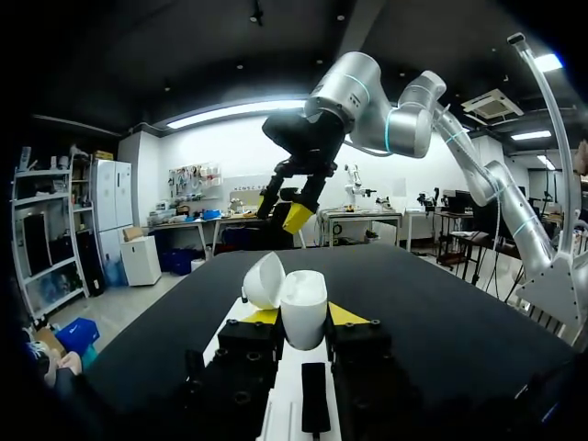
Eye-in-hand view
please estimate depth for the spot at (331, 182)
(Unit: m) 3.04
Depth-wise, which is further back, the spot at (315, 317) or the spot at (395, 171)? spot at (395, 171)
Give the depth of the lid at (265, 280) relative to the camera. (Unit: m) 0.10
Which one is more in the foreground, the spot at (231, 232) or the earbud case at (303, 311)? earbud case at (303, 311)
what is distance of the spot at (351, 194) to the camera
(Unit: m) 2.77
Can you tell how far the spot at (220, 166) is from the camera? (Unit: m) 2.95
